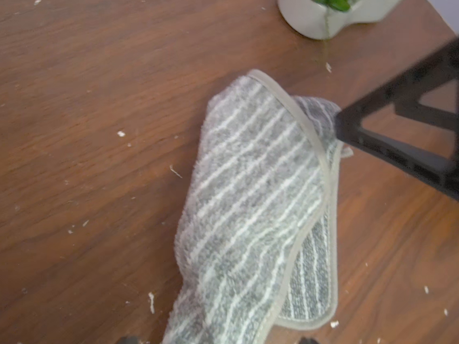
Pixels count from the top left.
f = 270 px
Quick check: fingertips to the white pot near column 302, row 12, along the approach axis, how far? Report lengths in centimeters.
~26.2 cm
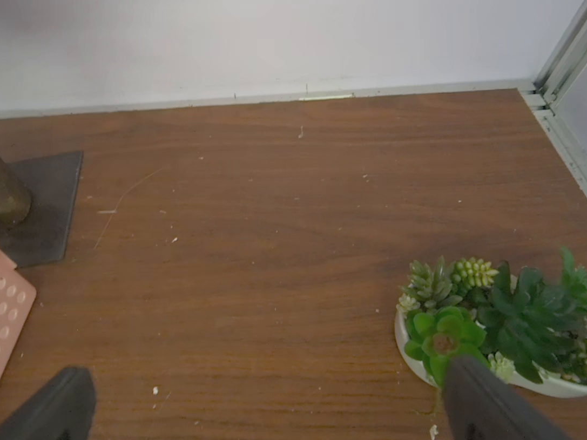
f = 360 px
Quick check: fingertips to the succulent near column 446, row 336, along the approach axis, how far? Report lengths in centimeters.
~11.7 cm
